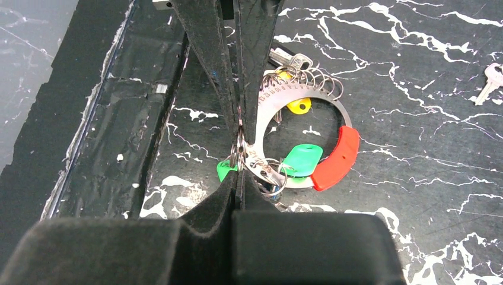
After a 180-degree roll of the camera about its lens axis, is the green-tagged key at (304, 155) pictured to the right or left of the silver key at (489, 72)?
Answer: Right.
In a horizontally flipped copy of this photo, which side of the green-tagged key at (304, 155) would the silver key at (489, 72) be on: right or left?
Answer: Left.
Which of the green-tagged key at (304, 155) or the silver key at (489, 72) survives longer if the picture is cropped upward from its bottom?
Answer: The silver key.
